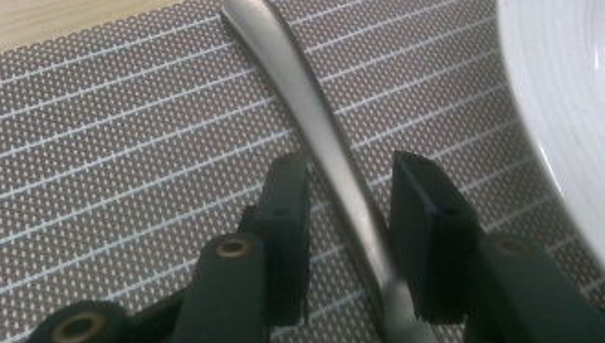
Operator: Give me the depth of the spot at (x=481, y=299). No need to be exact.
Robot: 6 centimeters
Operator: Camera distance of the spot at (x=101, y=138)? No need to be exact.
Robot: 12 centimeters
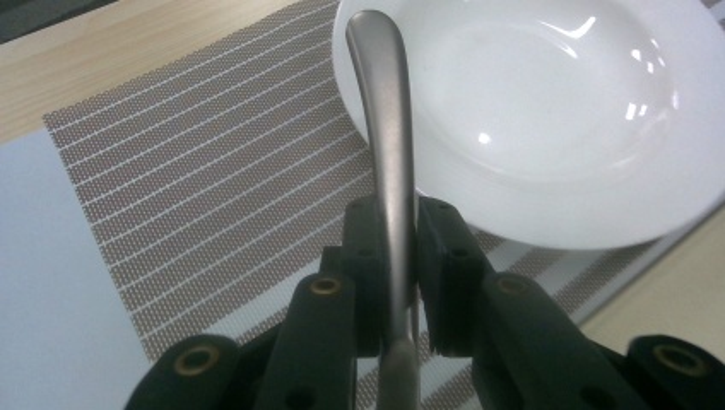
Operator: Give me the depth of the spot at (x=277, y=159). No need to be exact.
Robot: 20 centimeters
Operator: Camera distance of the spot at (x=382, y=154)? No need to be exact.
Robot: 10 centimeters
